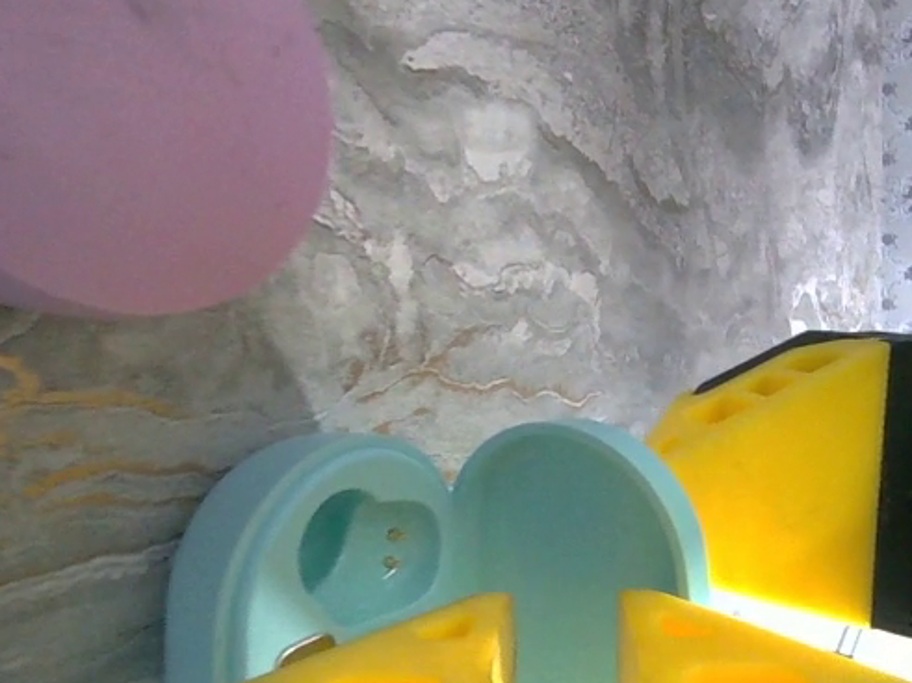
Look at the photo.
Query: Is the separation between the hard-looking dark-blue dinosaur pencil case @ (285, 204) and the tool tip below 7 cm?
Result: No hard-looking dark-blue dinosaur pencil case in view, so I can't say.
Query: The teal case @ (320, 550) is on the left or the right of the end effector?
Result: My answer: left.
